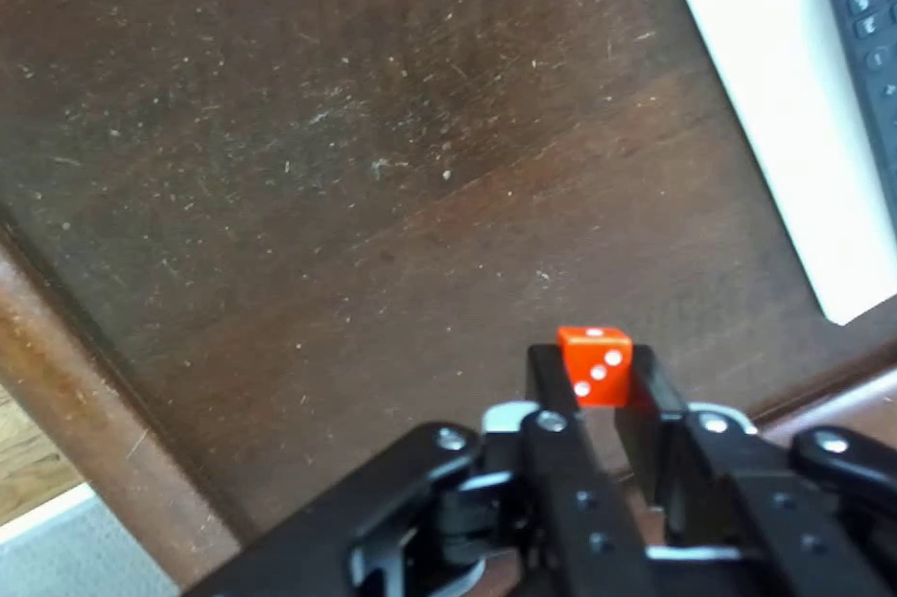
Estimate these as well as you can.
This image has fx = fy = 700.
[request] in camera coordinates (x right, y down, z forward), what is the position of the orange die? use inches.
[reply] [1.2, 0.5, 6.3]
